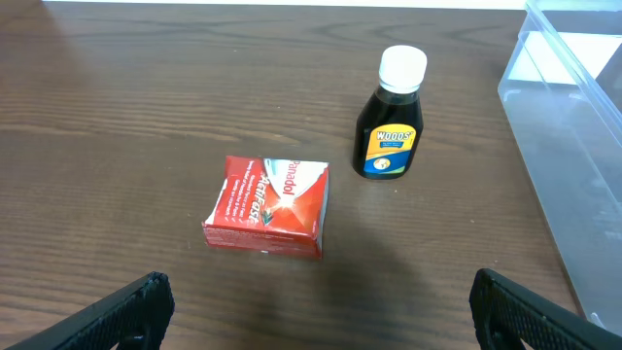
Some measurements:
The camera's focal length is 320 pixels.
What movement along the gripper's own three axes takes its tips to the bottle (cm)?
5.7 centimetres right, 0.4 centimetres up and 15.7 centimetres forward
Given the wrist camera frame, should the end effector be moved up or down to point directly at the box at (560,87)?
Up
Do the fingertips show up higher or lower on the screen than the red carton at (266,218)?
Lower
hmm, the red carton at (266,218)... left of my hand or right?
Left
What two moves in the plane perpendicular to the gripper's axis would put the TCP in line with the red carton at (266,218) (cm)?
3.2 centimetres left and 5.1 centimetres down
